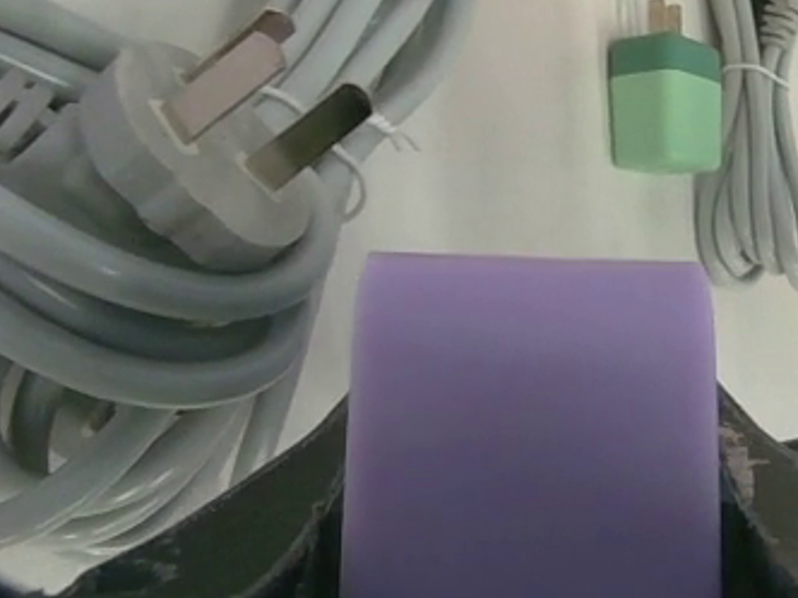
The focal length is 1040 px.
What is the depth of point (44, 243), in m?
0.127
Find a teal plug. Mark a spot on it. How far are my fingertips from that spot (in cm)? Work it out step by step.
Where the fingertips would meet: at (541, 372), depth ≈ 14.9 cm
Teal plug: at (662, 63), depth ≈ 35.3 cm
Forward = object depth - fingertip depth = 35.3 - 14.9 = 20.4 cm
Right of the fingertips ≈ 3.8 cm
Down from the fingertips ≈ -7.9 cm
Total distance = √(forward² + right² + down²) = √(20.4² + 3.8² + (-7.9)²) = 22.2 cm
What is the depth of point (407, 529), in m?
0.090
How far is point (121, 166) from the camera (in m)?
0.130
